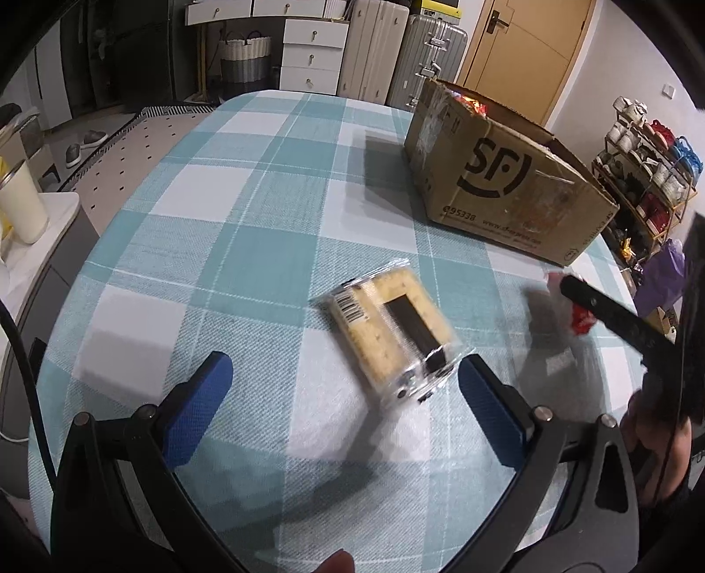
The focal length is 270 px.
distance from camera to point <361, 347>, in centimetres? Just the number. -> 14.3
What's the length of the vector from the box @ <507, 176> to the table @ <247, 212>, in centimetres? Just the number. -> 20.8
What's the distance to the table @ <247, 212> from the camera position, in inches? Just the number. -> 8.0
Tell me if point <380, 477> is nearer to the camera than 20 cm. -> Yes
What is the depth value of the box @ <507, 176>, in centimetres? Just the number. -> 17.4
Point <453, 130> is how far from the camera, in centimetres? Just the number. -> 17.6
